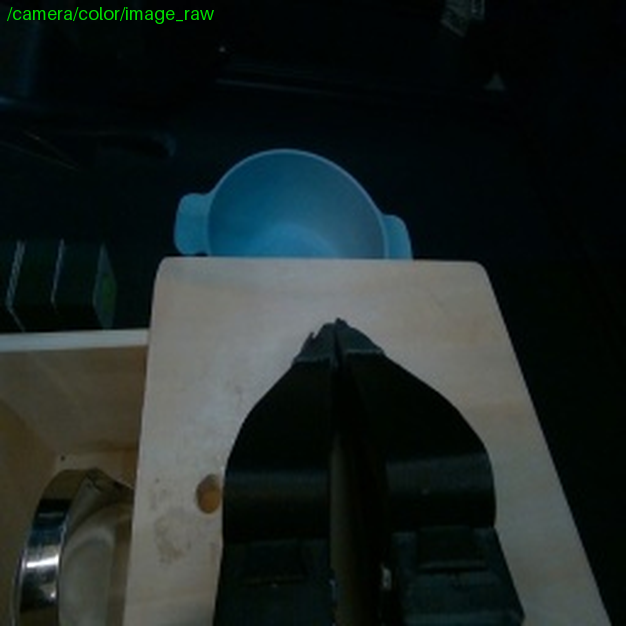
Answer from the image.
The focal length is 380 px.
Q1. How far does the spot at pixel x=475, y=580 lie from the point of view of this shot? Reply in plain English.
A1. Around 6.5 cm.

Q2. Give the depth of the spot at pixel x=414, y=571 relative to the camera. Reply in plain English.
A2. Estimated at 6.7 cm.

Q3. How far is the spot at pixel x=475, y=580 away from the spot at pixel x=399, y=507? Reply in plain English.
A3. Approximately 1.5 cm.

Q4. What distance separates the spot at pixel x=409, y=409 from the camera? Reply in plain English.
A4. It's 8.9 cm away.

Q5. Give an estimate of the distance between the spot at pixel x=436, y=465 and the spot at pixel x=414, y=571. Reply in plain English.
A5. approx 1.4 cm

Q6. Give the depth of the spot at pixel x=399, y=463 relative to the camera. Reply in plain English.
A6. The spot at pixel x=399, y=463 sits about 7.3 cm away.

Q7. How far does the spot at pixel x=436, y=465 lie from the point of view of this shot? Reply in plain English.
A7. The depth is 7.2 cm.

